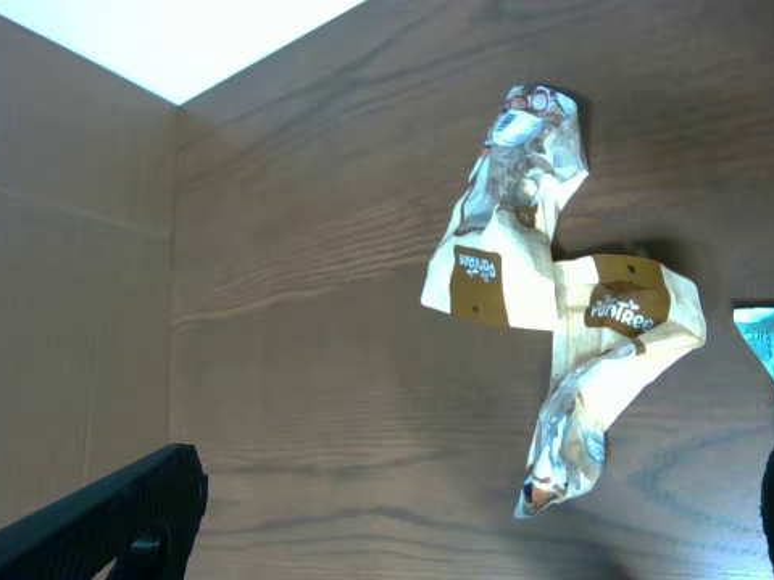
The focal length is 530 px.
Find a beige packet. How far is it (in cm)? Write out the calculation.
Location: (491, 273)
Edges: (485, 320), (538, 86)
Span in the image = sqrt((538 - 485)**2 + (320 - 86)**2) = 240 px
True span ~ 21.9 cm
Depth = focal length * true span / span in the image = 530 * 21.9 / 240 = 48.4 cm
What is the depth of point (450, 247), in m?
0.486
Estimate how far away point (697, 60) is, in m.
0.432
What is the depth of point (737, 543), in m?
0.364
